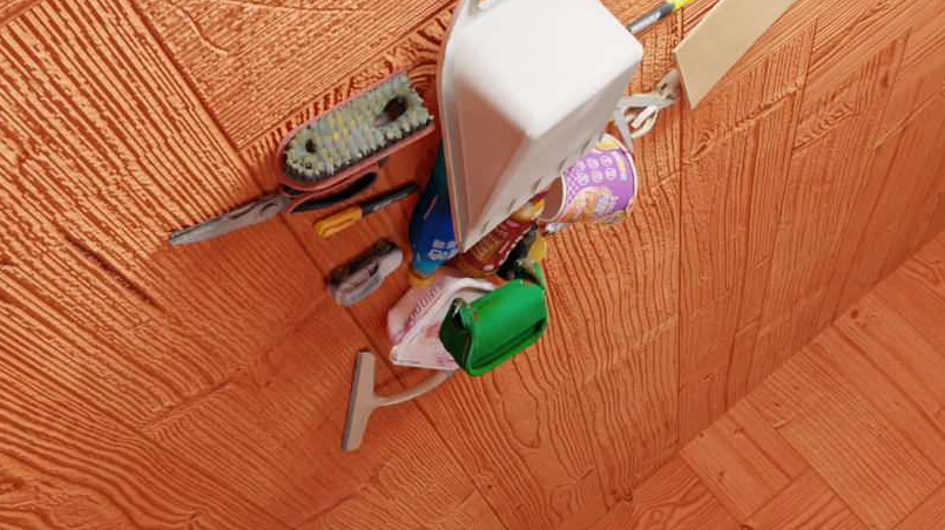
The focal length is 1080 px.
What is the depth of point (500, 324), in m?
1.232
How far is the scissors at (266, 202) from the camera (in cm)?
97.4
